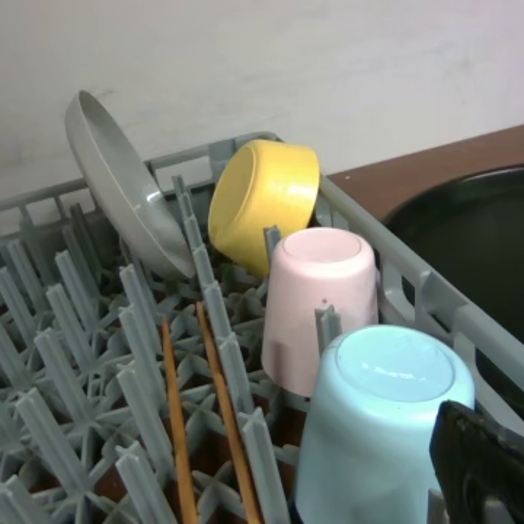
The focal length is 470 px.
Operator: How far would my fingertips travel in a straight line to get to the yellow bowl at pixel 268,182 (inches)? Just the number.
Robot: 11.0
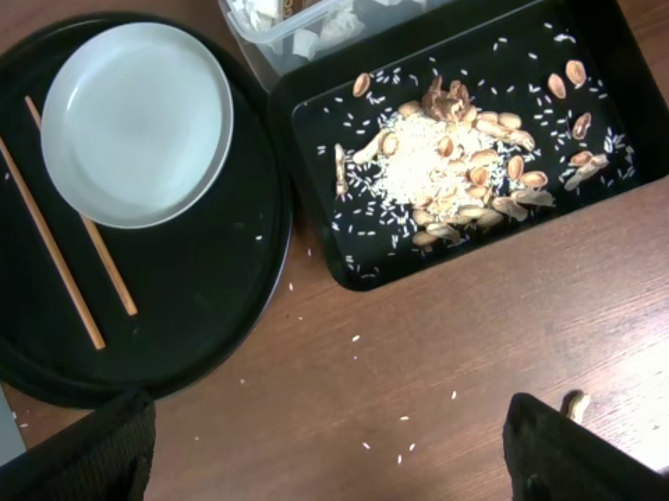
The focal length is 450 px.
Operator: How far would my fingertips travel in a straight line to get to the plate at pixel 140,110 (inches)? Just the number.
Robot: 16.0
